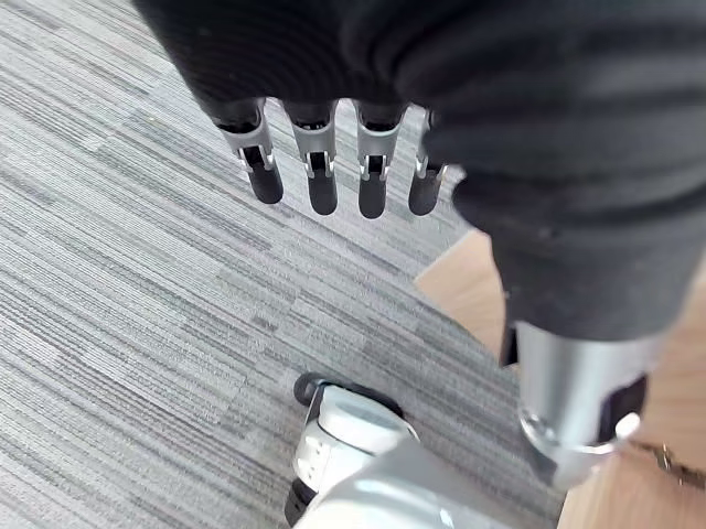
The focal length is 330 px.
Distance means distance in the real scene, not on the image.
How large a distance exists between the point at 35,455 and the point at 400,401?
0.571 metres

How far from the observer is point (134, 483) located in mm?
508

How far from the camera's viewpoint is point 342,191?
0.708m

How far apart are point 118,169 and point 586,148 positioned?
0.798 metres

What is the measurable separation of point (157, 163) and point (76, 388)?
16.51 inches

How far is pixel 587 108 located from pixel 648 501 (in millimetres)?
786

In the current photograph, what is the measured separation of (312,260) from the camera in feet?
2.151

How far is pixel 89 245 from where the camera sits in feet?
1.956

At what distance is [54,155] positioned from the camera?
0.630 m

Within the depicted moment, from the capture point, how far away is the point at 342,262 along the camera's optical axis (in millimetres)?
664

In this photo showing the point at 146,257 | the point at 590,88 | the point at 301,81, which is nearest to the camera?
the point at 590,88

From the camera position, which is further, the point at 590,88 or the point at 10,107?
the point at 10,107

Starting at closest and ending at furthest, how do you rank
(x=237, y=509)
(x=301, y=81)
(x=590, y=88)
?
(x=590, y=88)
(x=301, y=81)
(x=237, y=509)

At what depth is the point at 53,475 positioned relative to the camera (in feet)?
1.615

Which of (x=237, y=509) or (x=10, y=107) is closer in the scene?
(x=237, y=509)

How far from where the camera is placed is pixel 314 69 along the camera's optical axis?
2.61 inches

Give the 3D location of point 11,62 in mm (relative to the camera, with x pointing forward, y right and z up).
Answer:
(668, -718, 433)

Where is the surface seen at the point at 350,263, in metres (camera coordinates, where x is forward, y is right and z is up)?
(0.666, -0.025, 0.021)

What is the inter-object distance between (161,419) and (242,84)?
0.615 m

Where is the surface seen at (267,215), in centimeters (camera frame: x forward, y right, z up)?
(66.5, -18.8, 11.7)

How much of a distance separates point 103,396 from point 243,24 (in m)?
0.661

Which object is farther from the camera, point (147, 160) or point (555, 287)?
point (147, 160)

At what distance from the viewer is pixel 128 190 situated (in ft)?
2.080
